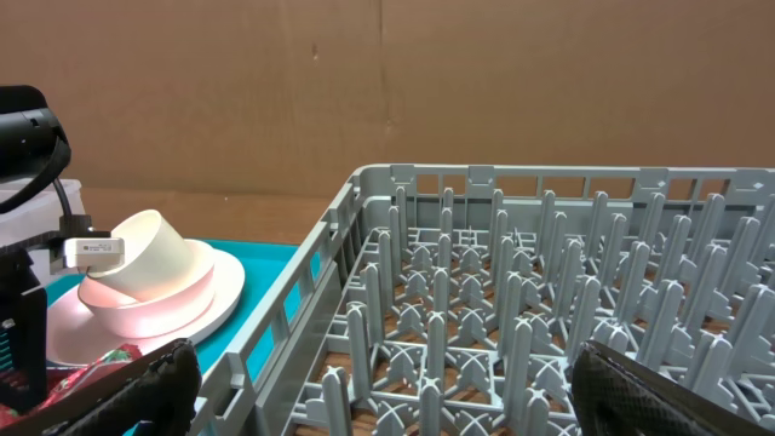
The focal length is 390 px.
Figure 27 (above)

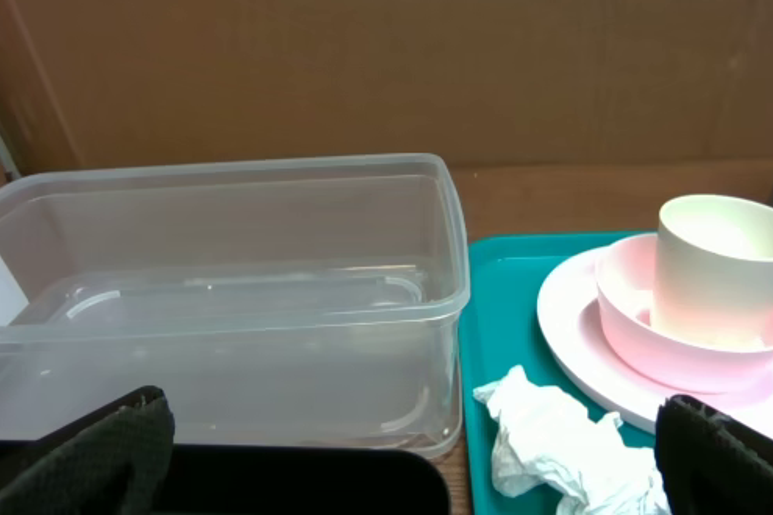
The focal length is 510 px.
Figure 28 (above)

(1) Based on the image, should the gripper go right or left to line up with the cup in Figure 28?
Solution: Right.
